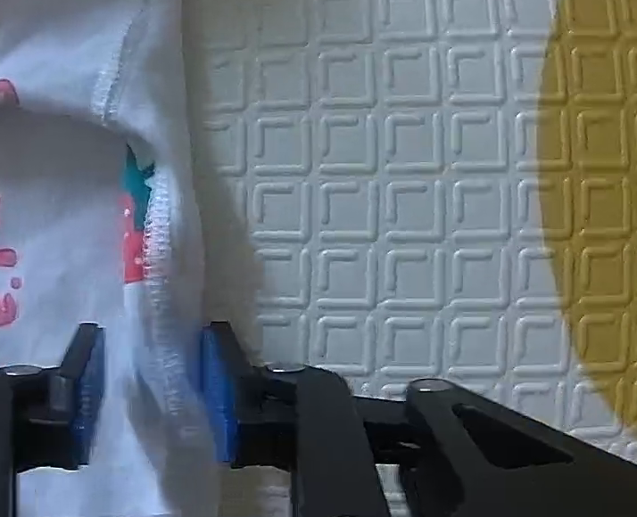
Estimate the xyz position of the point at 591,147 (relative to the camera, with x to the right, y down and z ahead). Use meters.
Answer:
(0.075, -0.027, 0.167)

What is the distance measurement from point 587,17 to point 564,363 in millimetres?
92

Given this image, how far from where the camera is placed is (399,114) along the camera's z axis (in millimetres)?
172

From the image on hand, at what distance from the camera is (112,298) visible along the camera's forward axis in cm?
15.7

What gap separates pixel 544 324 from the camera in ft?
0.56

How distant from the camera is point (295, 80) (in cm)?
17.4

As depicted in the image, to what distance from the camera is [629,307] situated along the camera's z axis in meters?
0.17

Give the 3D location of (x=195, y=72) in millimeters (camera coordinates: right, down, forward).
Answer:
(-33, -51, 177)

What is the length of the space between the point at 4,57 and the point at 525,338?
16.0 centimetres

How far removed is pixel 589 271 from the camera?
0.552 ft

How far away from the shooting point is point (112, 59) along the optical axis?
14.8 centimetres

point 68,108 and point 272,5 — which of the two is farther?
point 272,5

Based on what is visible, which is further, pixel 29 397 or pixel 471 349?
pixel 471 349

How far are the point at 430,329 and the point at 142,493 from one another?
84 millimetres

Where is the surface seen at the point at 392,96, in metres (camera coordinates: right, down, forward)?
(0.021, -0.042, 0.172)

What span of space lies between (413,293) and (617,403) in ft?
0.22

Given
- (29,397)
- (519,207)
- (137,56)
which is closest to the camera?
(29,397)

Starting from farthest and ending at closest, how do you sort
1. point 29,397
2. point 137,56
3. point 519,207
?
point 519,207, point 137,56, point 29,397

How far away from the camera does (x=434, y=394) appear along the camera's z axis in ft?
0.31

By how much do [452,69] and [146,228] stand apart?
9.0cm

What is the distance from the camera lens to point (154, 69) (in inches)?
5.94

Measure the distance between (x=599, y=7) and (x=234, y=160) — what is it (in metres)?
0.11

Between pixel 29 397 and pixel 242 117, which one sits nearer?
pixel 29 397
